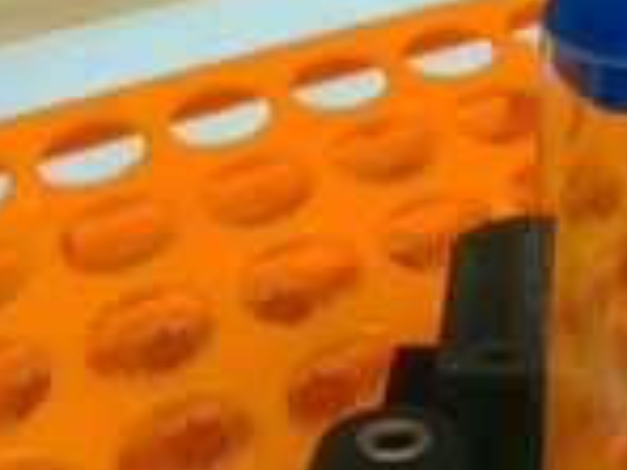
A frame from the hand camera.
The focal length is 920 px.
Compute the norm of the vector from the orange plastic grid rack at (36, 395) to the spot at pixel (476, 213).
approximately 7.0 cm
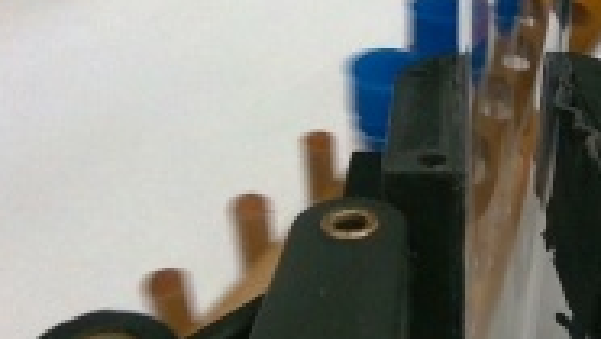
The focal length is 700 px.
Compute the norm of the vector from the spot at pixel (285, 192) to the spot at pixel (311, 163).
approximately 9.0 cm
